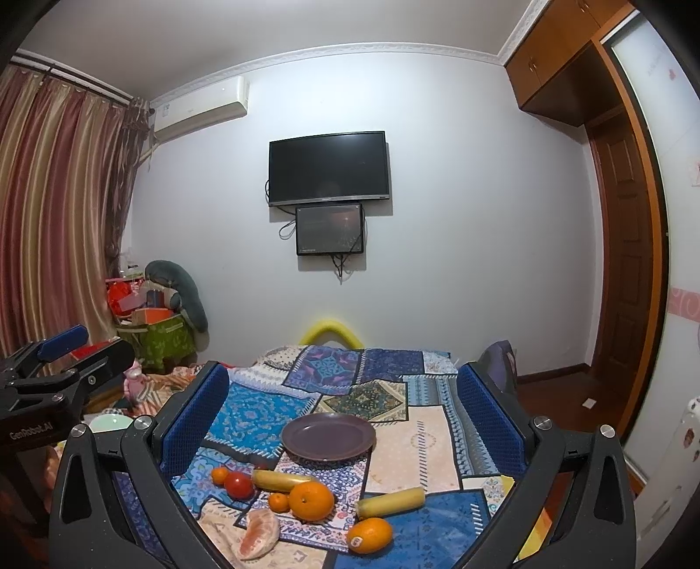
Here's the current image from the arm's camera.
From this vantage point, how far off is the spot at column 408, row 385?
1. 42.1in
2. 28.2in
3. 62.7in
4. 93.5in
2
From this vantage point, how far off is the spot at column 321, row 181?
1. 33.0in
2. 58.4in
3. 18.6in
2
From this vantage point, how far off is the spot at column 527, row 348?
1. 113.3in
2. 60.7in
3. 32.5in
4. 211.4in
2
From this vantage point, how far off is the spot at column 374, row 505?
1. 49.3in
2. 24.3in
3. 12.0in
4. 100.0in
3
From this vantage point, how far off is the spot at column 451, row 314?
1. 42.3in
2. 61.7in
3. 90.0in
2
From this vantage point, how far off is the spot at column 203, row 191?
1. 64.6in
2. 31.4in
1
